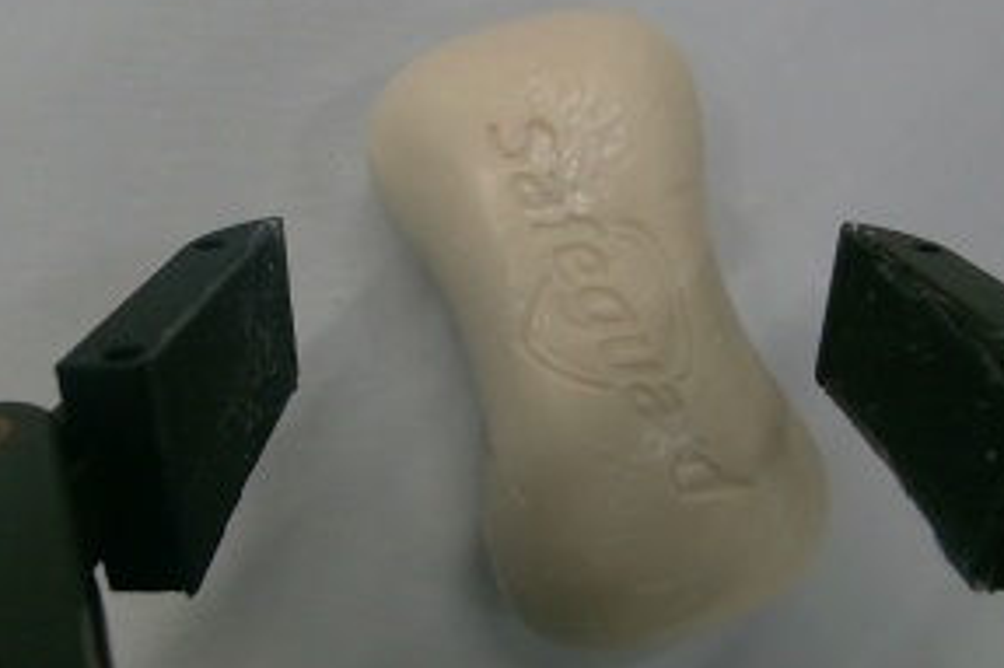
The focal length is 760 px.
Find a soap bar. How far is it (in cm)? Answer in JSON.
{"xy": [655, 498], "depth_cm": 9.9}
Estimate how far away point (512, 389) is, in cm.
10.4
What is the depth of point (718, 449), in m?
0.100
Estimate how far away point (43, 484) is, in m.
0.064
